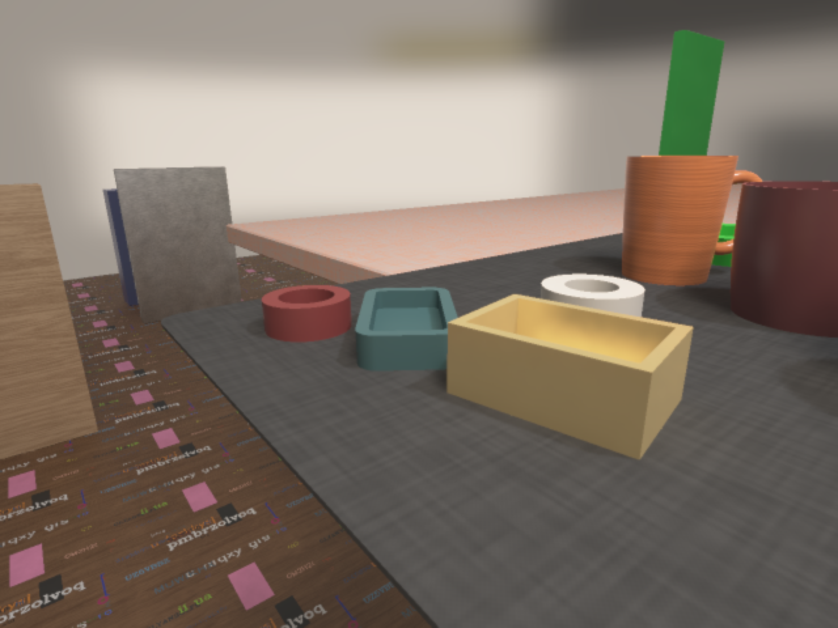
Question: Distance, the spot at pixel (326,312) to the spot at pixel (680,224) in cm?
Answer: around 26.2 cm

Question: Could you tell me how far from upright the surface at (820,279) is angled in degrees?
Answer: around 5°

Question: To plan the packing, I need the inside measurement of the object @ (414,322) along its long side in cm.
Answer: around 7.2 cm

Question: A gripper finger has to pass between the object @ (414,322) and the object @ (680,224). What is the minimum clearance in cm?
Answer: around 17.4 cm

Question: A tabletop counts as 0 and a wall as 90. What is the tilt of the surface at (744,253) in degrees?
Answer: around 86°

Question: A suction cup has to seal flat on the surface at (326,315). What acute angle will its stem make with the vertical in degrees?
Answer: around 90°

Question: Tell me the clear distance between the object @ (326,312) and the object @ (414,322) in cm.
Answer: around 0.8 cm

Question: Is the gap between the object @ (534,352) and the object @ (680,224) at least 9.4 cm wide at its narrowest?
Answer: yes

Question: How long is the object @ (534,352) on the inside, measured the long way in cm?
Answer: around 6.8 cm

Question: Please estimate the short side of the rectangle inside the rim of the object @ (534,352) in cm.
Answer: around 4.4 cm

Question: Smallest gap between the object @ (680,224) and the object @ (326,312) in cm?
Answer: around 22.9 cm

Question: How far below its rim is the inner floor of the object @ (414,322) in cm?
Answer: around 1.1 cm

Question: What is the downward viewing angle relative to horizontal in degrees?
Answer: around 18°

